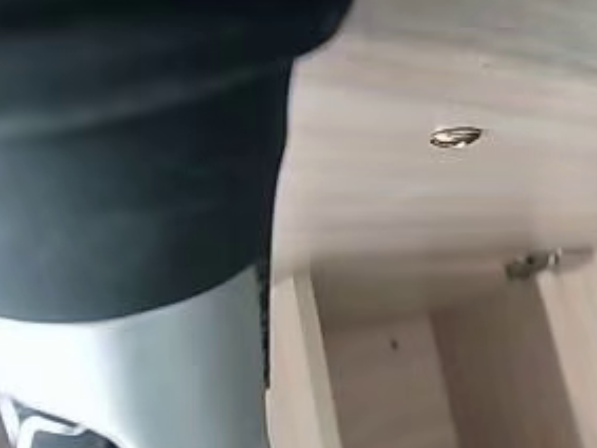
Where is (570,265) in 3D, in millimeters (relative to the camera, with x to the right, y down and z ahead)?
(308, 49, 726)

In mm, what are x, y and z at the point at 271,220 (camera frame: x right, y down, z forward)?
(-3, 0, 79)

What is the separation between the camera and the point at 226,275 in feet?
0.242

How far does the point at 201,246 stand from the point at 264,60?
0.064 feet

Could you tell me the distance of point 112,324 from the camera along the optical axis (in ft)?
0.223

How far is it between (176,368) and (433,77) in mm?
53

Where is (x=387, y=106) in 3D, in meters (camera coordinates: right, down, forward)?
(0.014, -0.018, 0.101)

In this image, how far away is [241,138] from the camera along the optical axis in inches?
2.59

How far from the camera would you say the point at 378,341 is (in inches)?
33.17

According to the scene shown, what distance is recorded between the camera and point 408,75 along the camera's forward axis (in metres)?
0.093

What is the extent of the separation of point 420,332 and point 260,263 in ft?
2.735

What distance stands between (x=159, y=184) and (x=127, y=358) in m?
0.018

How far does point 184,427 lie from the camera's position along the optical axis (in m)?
0.075

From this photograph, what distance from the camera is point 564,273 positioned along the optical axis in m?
0.734

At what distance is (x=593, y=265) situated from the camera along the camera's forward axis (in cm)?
70.5

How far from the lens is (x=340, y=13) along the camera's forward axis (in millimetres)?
71

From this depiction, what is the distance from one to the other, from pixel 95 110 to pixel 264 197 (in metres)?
0.022
